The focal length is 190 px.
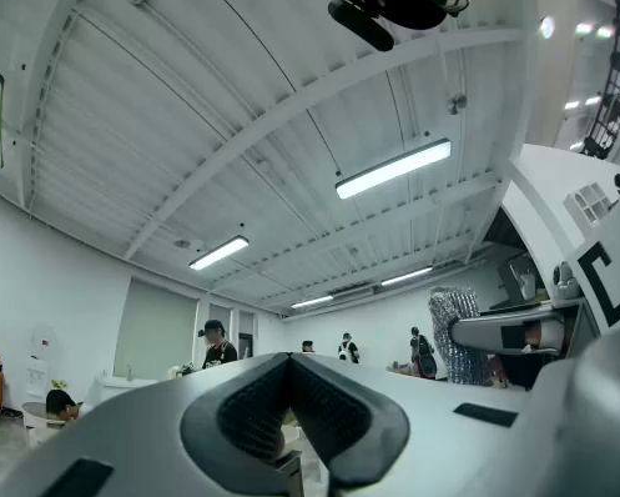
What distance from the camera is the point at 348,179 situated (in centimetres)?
167.8

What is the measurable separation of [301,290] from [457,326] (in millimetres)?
4509

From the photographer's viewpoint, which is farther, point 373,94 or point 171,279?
point 171,279

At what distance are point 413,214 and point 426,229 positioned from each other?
92.0cm

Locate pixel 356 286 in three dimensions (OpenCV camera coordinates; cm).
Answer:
(120.2, 97.7, 477.4)

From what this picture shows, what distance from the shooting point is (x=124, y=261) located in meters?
2.306

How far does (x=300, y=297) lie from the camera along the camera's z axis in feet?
15.066

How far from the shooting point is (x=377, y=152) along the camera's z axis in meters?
1.753

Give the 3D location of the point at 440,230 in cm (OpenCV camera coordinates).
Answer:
(240.0, -35.0, 313.2)

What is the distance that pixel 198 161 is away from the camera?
1.512 meters

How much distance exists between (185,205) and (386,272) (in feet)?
14.025

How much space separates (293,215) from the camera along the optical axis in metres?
2.382

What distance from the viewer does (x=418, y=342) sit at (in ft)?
10.828

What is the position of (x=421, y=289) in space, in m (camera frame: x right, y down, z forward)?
(2.922, 1.027, 4.549)

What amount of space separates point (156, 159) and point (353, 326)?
5.322 m

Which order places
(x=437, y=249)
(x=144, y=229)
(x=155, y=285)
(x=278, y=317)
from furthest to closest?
(x=278, y=317), (x=437, y=249), (x=155, y=285), (x=144, y=229)

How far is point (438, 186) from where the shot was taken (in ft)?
7.305

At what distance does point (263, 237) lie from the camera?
2677mm

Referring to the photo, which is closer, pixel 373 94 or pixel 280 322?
pixel 373 94

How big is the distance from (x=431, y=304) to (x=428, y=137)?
213.8 centimetres

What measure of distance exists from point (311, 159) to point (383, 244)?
2.168 metres

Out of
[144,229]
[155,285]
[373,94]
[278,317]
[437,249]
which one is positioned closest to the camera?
[373,94]

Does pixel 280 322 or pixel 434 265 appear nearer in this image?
pixel 434 265
